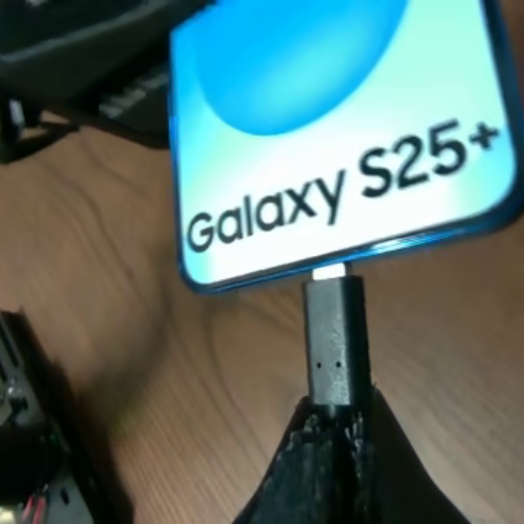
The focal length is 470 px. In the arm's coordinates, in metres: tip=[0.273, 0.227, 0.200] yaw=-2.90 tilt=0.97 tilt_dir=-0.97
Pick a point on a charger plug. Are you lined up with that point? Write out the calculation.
Charger plug: pixel (335, 347)
Where the gripper would land if lowered straight down: (497, 471)
Gap right in the picture ~ 0.009 m (measured parallel to the ground, though from here the point appears left of the landing spot)
Gap up in the picture ~ 0.013 m
Picture right, in the arm's axes = (cos(yaw), sin(yaw)) = (cos(-2.90), sin(-2.90)) = (-0.971, -0.239)
Picture up, in the arm's axes = (-sin(yaw), cos(yaw)) = (0.239, -0.971)
Move = gap right * picture right + gap up * picture up = 0.009 * (-0.971, -0.239) + 0.013 * (0.239, -0.971) = (-0.006, -0.015) m
Goal = tip + move = (0.273, 0.227) + (-0.006, -0.015) = (0.267, 0.212) m
Length of the move = sqrt((-0.006)**2 + (-0.015)**2) = 0.016 m
Lined up (within 0.02 m)? 0.016 < 0.02, so yes
